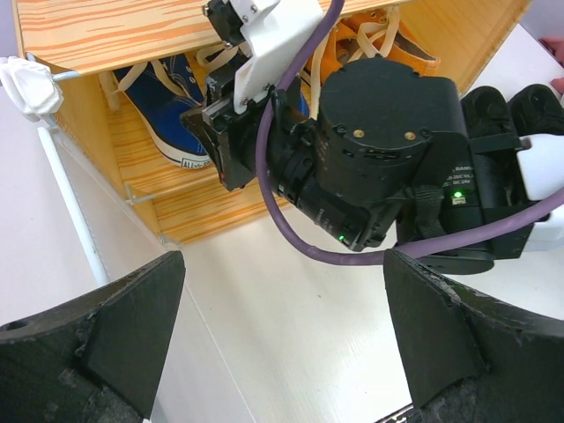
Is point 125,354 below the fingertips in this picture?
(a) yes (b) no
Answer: a
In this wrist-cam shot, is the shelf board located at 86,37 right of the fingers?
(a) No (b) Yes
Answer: a
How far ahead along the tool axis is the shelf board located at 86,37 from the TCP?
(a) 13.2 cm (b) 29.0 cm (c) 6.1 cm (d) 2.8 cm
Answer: a
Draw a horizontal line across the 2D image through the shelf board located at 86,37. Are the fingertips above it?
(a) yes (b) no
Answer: b
